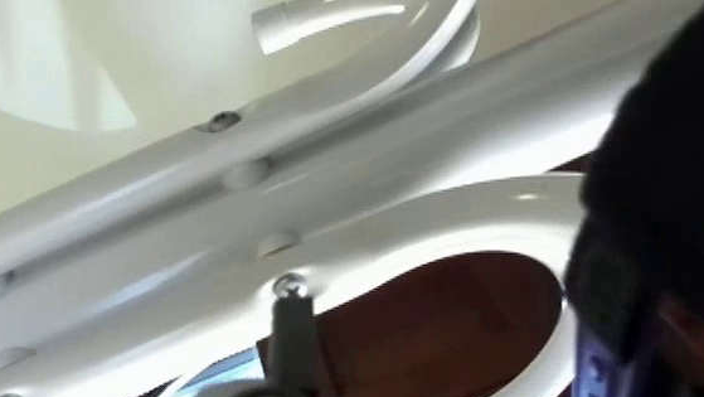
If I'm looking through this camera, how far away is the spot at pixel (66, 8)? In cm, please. 153.2 centimeters, roughly.
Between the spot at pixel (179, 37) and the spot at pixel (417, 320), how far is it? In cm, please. My estimate is 64.0 centimeters.
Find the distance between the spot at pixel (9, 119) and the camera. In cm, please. Close to 157.2 centimeters.
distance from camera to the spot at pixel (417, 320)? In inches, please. Looks like 61.5 inches.
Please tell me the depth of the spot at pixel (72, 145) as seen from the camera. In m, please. It's roughly 1.642 meters from the lens.
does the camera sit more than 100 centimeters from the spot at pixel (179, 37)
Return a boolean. True
